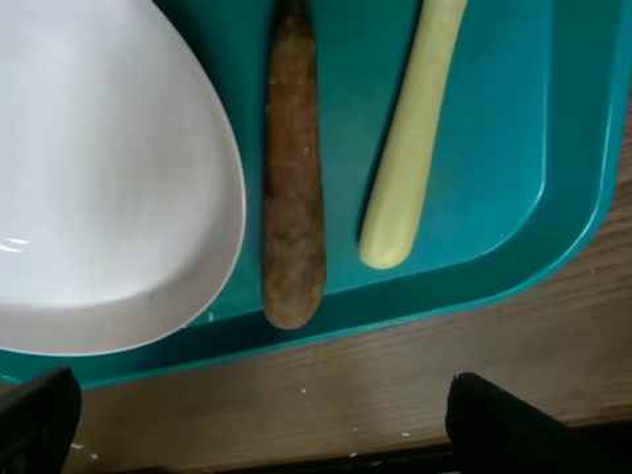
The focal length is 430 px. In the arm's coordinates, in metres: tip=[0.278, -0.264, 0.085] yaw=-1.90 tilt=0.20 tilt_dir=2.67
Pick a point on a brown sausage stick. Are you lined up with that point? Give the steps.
Brown sausage stick: at (294, 211)
Going straight down, the gripper lands at: (268, 214)
Offset right in the picture ≈ 0.010 m
Offset up in the picture ≈ 0.002 m
Picture right, in the arm's axes = (cos(yaw), sin(yaw)) = (cos(-1.90), sin(-1.90)) = (-0.323, -0.946)
Picture up, in the arm's axes = (-sin(yaw), cos(yaw)) = (0.946, -0.323)
Move = offset right × picture right + offset up × picture up = 0.010 × (-0.323, -0.946) + 0.002 × (0.946, -0.323) = (-0.001, -0.010) m
Goal = tip + move = (0.278, -0.264) + (-0.001, -0.010) = (0.277, -0.274) m
Length of the move = √((-0.001)² + (-0.010)²) = 0.010 m
Lined up (within 0.02 m)? 0.010 < 0.02, so yes
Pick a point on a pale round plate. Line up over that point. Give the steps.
Pale round plate: at (45, 195)
Going straight down, the gripper lands at: (268, 214)
Offset right in the picture ≈ -0.088 m
Offset up in the picture ≈ -0.006 m, after correcting for the viewing angle (in raw pixels, the point is above the landing spot)
Picture right, in the arm's axes = (cos(yaw), sin(yaw)) = (cos(-1.90), sin(-1.90)) = (-0.323, -0.946)
Picture up, in the arm's axes = (-sin(yaw), cos(yaw)) = (0.946, -0.323)
Move = offset right × picture right + offset up × picture up = -0.088 × (-0.323, -0.946) + (-0.006) × (0.946, -0.323) = (0.023, 0.085) m
Goal = tip + move = (0.278, -0.264) + (0.023, 0.085) = (0.301, -0.179) m
Length of the move = √(0.023² + 0.085²) = 0.088 m
Lined up before the move (within 0.02 m)? 0.088 ≥ 0.02, so no
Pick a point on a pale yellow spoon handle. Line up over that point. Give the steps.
Pale yellow spoon handle: at (396, 202)
Going straight down, the gripper lands at: (268, 214)
Offset right in the picture ≈ 0.048 m
Offset up in the picture ≈ -0.002 m
Picture right, in the arm's axes = (cos(yaw), sin(yaw)) = (cos(-1.90), sin(-1.90)) = (-0.323, -0.946)
Picture up, in the arm's axes = (-sin(yaw), cos(yaw)) = (0.946, -0.323)
Move = offset right × picture right + offset up × picture up = 0.048 × (-0.323, -0.946) + (-0.002) × (0.946, -0.323) = (-0.017, -0.045) m
Goal = tip + move = (0.278, -0.264) + (-0.017, -0.045) = (0.261, -0.309) m
Length of the move = √((-0.017)² + (-0.045)²) = 0.048 m
Lined up before the move (within 0.02 m)? 0.048 ≥ 0.02, so no
